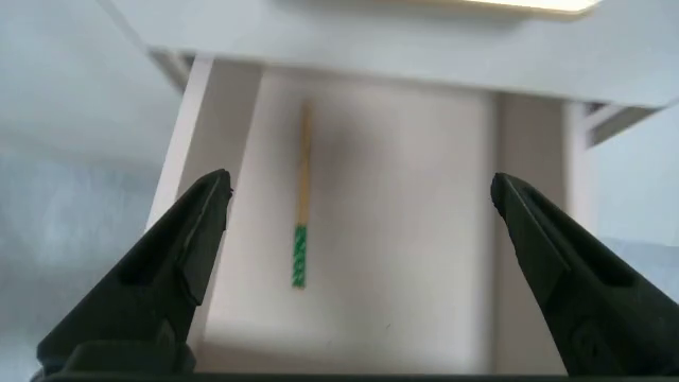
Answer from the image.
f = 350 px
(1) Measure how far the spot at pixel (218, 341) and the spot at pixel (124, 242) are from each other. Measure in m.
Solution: 0.488
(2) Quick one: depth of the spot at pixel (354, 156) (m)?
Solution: 0.423
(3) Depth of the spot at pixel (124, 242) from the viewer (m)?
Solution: 0.751
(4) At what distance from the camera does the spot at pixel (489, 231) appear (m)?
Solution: 0.393
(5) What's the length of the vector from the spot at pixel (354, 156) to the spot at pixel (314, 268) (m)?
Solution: 0.142
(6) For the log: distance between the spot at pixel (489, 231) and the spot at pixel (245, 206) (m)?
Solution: 0.284
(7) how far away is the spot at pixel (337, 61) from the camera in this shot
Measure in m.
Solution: 0.234
